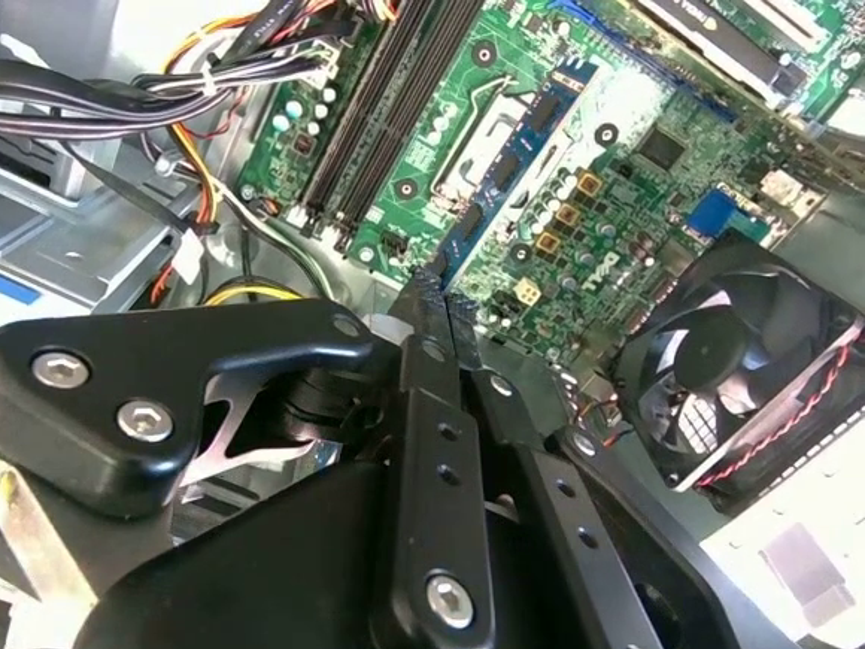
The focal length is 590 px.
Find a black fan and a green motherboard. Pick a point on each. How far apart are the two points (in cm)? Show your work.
Black fan: pixel (710, 369), depth: about 24.7 cm
Green motherboard: pixel (661, 160), depth: about 30.4 cm
Offset across the image: about 10.7 cm
Depth offset = 30.4 - 24.7 = 5.7 cm
Straight-line distance = sqrt(offset across the image^2 + depth offset^2) = sqrt(10.7^2 + 5.7^2) = 12.1 cm
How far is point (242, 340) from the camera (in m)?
0.097
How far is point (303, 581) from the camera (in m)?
0.066
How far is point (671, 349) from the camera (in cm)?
28.0
